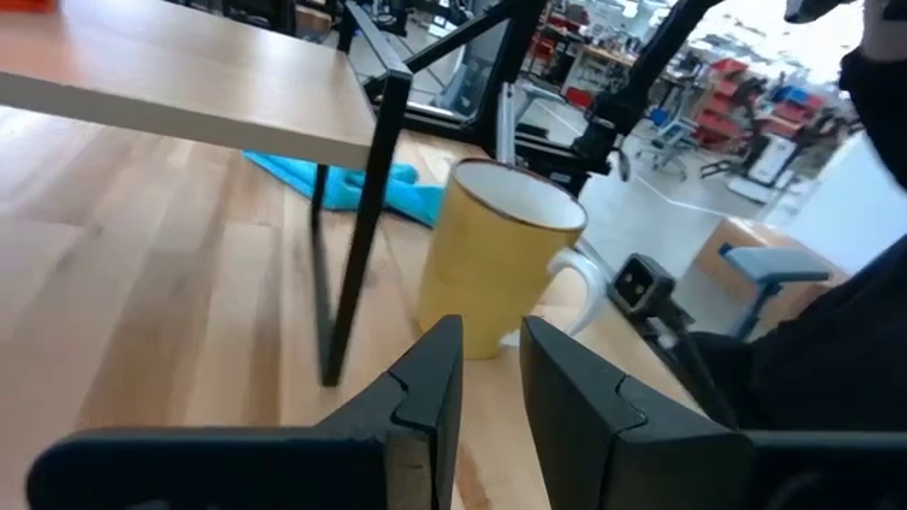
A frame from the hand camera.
| the cream handled mug lateral position vs fingertips | right 1.5 cm |
| remaining gripper advance to the cream handled mug | 16.4 cm |
